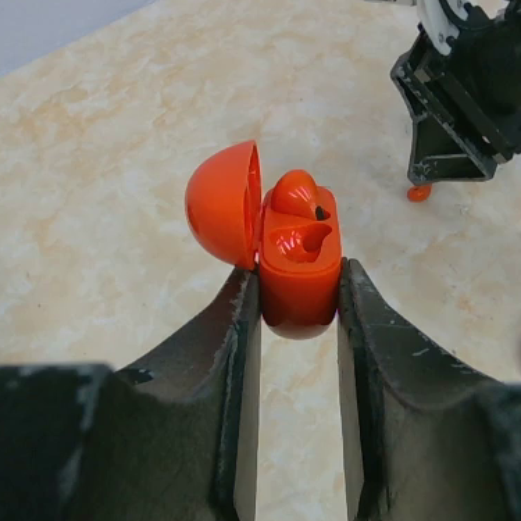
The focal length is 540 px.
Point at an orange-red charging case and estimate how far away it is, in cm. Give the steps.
Position in the image: (235, 224)
Opposite edges: (213, 156), (336, 303)
Apparent size = √((336 − 213)² + (303 − 156)²) = 192 px
Physical size ≈ 4.7 cm
Distance = focal length × physical size ÷ apparent size = 540 × 4.7 ÷ 192 = 13.2 cm
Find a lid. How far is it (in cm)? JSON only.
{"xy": [224, 195], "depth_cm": 12.4}
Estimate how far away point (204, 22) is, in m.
0.62
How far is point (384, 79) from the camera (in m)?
0.55
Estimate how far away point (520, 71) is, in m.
0.31
